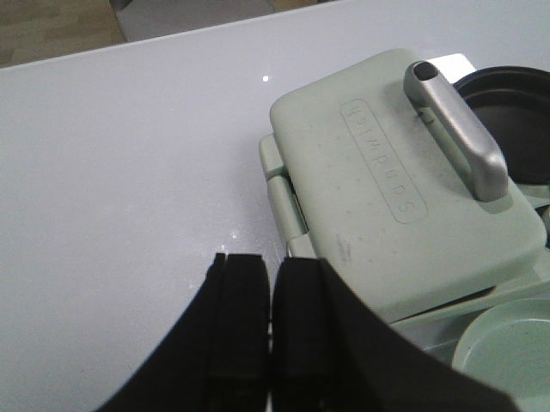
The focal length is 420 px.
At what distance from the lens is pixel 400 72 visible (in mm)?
417

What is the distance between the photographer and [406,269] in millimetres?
314

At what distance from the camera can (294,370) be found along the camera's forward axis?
0.077m

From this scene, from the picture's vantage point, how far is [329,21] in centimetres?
71.9

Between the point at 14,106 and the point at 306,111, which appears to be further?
the point at 14,106

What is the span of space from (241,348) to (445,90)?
0.323 m

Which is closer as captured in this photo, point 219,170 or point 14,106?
point 219,170

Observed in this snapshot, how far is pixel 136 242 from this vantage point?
475 millimetres

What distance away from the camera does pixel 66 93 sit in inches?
25.56

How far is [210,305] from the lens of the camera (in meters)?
0.090

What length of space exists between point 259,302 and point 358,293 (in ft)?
0.779

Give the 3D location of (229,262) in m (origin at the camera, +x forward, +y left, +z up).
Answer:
(0.108, 0.012, -0.019)

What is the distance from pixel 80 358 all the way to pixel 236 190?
9.24 inches

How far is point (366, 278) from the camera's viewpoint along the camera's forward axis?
0.319 metres

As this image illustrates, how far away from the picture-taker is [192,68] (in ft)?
2.186

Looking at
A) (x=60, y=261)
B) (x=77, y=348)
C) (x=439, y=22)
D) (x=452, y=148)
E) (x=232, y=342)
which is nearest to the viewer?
(x=232, y=342)

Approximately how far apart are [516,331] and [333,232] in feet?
0.632

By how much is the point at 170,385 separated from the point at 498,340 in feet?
1.273

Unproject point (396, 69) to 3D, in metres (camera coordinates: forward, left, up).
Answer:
(0.421, -0.120, 0.117)

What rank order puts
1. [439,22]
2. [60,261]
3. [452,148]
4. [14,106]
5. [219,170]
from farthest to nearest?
[439,22] → [14,106] → [219,170] → [60,261] → [452,148]

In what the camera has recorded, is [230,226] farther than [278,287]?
Yes

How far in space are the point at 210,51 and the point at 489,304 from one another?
0.544 m

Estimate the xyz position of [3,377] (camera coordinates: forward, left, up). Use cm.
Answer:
(39.2, 25.2, -17.7)
